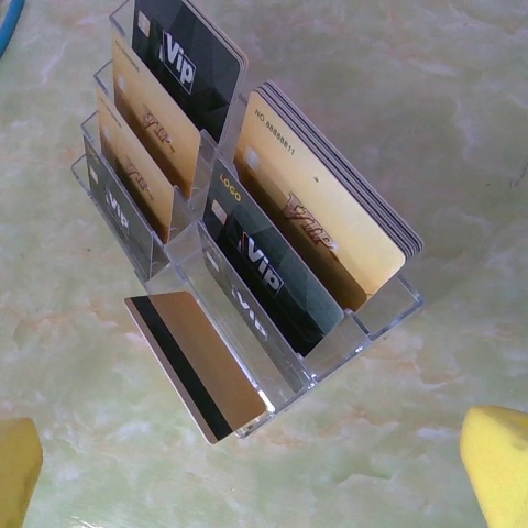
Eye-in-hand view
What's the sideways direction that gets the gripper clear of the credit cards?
left
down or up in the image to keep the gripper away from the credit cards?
down
